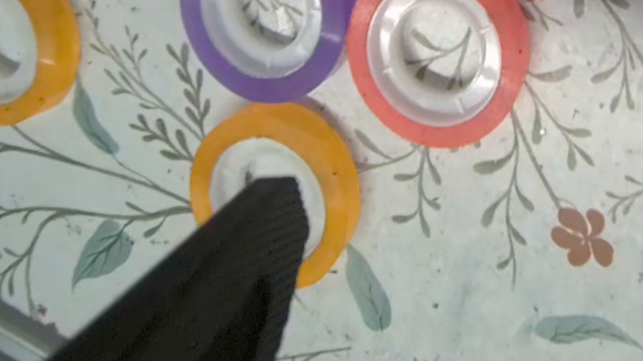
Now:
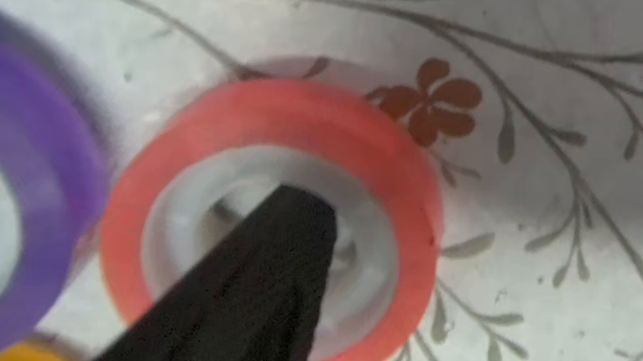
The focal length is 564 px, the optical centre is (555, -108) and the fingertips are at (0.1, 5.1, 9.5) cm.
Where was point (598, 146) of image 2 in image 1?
[637, 10]
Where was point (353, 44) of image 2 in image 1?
out of view
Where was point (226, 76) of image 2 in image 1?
out of view
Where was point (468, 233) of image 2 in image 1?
[555, 64]
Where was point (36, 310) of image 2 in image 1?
[322, 74]
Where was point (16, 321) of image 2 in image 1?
[309, 82]
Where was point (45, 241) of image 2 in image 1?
[329, 36]
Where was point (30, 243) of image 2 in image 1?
[323, 33]
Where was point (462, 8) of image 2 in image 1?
out of view
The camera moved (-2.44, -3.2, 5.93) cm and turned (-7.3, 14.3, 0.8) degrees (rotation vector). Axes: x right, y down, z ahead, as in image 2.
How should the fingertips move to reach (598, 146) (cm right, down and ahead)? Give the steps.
In image 1: (637, 10)
Lens distortion: small
Without the rotation = (637, 10) rotated by (7.3, -14.3, -0.8) degrees = (496, -64)
Shift in y = -64 - 146 = -210 px
Pixels from centre = -64 - (-108) = 44 px
Depth = (focal length * move down - pixels from centre * move ahead) / shift = (564 * (-3.2) - 44 * 5.93) / (-210) = (-1804.8 - 260.92) / (-210) = -2065.72 / (-210) = 9.8 cm
Right of the camera ~ 0.8 cm
Down from the camera ~ 4.1 cm
Offset = (right, down, depth) - fingertips = (0.8, 4.1, 9.8) - (0.1, 5.1, 9.5) = (0.7, -1.0, 0.3) cm
Would closing now pinch that exact spot? maybe
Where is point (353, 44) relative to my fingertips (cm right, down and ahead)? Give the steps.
In image 1: out of view, so can't triangulate
Depth by eye ~ 9.3 cm
Right of the camera ~ -3.3 cm
Down from the camera ~ 2.3 cm
Offset = (right, down, depth) - fingertips = (-3.3, 2.3, 9.3) - (0.1, 5.1, 9.5) = (-3.4, -2.8, -0.2) cm
Would closing now pinch that exact spot? no
